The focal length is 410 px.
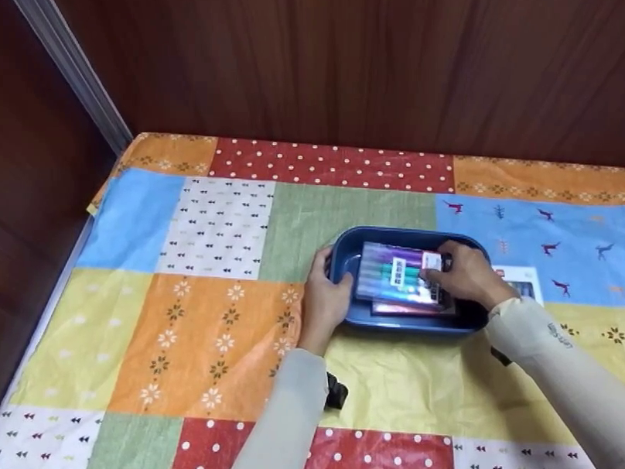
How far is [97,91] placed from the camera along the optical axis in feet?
2.510

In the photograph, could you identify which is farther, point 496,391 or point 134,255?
point 134,255

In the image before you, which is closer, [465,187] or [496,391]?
[496,391]

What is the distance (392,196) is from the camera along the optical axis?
2.488 feet

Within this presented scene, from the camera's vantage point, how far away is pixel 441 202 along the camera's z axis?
747mm

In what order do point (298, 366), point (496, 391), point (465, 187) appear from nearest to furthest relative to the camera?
point (298, 366) < point (496, 391) < point (465, 187)

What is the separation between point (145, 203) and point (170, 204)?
4.5cm

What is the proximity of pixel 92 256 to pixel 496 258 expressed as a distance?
2.236 ft

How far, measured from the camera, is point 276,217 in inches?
29.26

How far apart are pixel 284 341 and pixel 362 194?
1.011ft

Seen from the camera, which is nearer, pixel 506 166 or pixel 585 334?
pixel 585 334

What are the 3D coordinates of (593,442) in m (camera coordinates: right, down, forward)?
(0.279, 0.206, 0.378)

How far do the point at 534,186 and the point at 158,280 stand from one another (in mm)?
703

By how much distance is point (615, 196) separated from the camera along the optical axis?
0.728 metres

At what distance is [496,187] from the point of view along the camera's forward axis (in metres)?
0.762

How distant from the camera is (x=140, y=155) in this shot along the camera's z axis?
81.8cm

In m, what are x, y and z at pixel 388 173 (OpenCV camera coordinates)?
(0.151, -0.118, 0.787)

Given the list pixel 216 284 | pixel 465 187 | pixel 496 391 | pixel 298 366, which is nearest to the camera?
pixel 298 366

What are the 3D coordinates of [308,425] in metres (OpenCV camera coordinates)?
(-0.004, 0.223, 0.477)

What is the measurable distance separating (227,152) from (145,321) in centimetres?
35.7

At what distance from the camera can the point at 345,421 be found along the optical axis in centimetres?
55.9

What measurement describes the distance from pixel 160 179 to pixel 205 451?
0.481m

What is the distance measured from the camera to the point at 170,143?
2.748 ft
